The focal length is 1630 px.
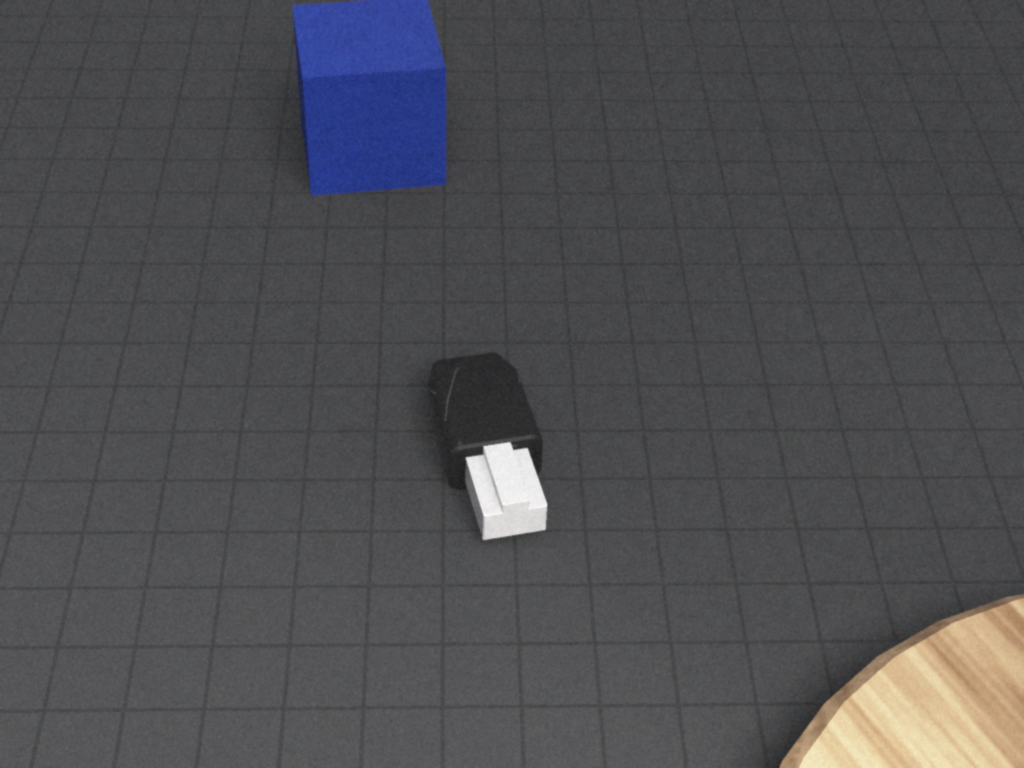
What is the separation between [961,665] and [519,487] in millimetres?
81

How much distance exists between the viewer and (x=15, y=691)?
0.27 metres

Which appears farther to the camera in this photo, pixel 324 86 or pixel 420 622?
pixel 324 86

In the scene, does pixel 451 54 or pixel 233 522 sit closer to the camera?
pixel 233 522

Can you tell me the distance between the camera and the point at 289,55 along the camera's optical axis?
1.361 ft

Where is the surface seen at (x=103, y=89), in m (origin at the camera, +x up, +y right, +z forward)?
(0.073, -0.101, 0.401)

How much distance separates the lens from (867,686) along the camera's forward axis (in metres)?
0.26

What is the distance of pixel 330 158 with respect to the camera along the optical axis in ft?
1.20

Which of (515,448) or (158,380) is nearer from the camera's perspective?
(515,448)

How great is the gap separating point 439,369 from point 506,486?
0.03 meters

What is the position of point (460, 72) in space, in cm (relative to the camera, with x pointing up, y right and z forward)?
(7.9, -1.3, 41.1)

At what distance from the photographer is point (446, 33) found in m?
0.42

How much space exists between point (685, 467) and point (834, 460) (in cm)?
2.9

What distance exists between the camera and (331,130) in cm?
36.0

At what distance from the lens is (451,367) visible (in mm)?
313

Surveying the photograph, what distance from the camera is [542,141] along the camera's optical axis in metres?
0.39

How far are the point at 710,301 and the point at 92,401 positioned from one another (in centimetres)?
12.9
